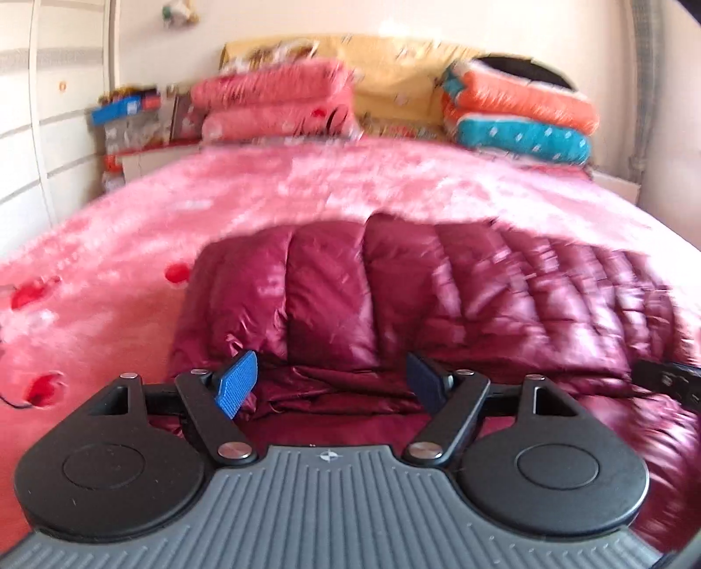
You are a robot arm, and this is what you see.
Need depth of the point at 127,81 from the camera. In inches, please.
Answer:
Depth: 55.7 inches.
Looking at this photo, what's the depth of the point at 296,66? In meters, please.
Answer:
Its depth is about 0.965 meters.
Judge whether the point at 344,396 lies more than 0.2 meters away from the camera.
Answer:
no
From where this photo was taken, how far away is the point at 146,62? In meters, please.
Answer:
Estimated at 1.358 meters.
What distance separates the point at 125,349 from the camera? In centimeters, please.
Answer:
About 21.2 centimeters from the camera.
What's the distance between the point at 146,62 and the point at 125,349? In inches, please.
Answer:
I'd say 79.5 inches.
